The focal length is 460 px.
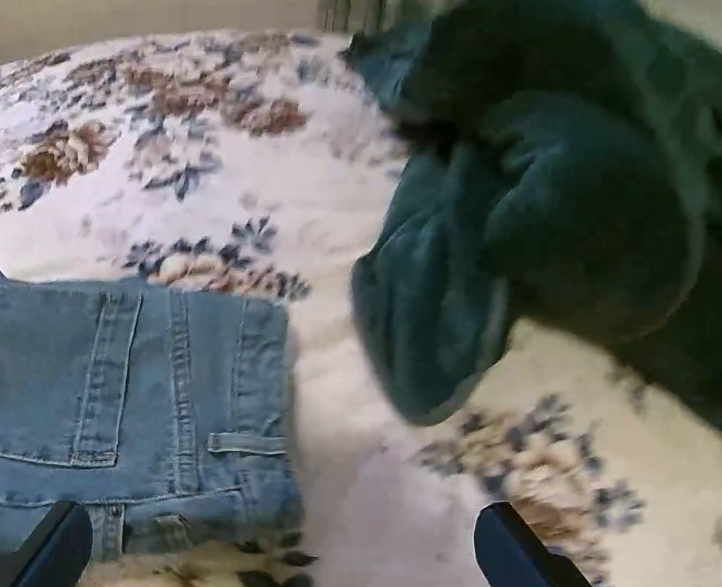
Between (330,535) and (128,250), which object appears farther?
(128,250)

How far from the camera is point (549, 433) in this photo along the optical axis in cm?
27.0

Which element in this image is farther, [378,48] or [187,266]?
[378,48]

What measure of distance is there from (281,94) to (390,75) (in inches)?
5.81

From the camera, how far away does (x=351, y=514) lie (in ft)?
0.707

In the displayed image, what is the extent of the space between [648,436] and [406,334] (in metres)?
0.204

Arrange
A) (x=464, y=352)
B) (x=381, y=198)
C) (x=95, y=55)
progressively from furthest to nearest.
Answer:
(x=95, y=55) > (x=381, y=198) > (x=464, y=352)

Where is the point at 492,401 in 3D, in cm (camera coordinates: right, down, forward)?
(8.5, 6.5, 27.7)

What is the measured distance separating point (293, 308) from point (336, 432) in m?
0.086

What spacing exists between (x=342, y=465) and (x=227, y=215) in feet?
0.676

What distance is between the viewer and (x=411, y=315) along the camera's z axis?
28.8cm

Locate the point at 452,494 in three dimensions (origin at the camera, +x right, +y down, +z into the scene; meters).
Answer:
(0.054, 0.108, 0.235)

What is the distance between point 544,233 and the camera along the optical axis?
0.283 m

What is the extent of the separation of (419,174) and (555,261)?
0.453 feet

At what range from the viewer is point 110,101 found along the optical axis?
0.455 meters

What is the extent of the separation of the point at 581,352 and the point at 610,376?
3.0 cm

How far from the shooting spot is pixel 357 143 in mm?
431

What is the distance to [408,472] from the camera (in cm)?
23.8

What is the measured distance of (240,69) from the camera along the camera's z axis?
1.743ft

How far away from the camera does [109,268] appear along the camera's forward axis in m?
0.287

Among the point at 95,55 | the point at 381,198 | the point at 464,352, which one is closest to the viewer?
the point at 464,352

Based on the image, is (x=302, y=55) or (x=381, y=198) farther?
(x=302, y=55)

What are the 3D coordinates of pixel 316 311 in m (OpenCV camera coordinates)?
(-0.029, 0.011, 0.293)
